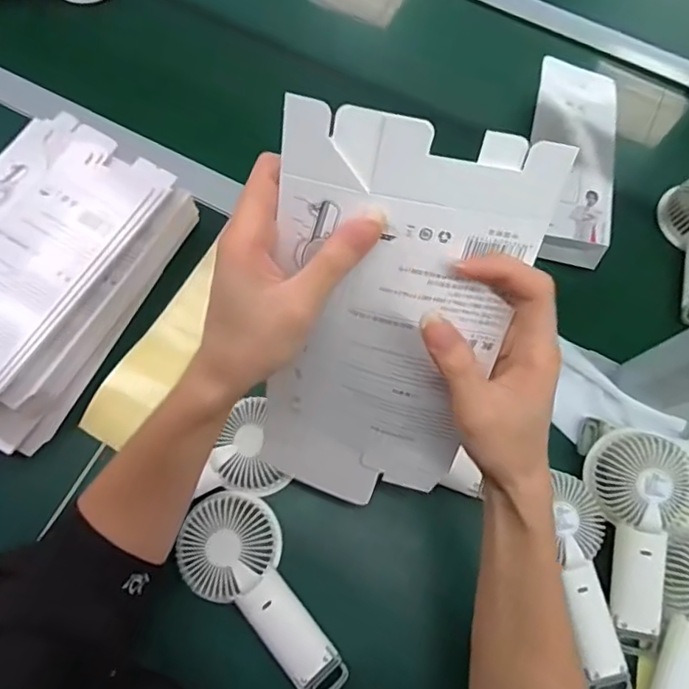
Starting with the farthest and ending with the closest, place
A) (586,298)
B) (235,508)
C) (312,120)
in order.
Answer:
(586,298) → (235,508) → (312,120)

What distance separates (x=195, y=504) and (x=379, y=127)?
1.177 ft

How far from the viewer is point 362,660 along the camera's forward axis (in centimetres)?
47.1

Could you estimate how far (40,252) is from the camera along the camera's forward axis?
1.590 ft

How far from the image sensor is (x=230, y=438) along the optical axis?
474mm

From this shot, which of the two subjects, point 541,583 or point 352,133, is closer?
point 352,133

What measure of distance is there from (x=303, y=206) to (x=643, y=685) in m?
0.48

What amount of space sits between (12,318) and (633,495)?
552mm

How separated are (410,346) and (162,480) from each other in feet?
0.61

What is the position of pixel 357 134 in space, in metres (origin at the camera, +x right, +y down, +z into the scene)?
(0.006, -0.098, 0.250)

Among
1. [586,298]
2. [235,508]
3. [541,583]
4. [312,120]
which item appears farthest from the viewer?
[586,298]

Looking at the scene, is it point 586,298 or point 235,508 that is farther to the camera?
point 586,298

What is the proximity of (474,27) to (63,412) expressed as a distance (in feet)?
2.26

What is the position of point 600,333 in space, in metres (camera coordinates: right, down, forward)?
(0.264, -0.012, 0.559)

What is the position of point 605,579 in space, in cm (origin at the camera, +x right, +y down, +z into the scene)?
(22.5, 20.2, 47.4)

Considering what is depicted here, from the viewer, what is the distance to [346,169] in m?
0.26

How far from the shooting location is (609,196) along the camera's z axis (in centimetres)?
56.2

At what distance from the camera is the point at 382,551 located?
0.51m

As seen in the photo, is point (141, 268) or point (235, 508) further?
point (141, 268)

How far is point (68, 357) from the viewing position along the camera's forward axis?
487mm

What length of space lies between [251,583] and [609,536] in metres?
0.31

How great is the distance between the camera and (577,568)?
460 mm

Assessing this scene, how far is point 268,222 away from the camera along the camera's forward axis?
0.27 meters
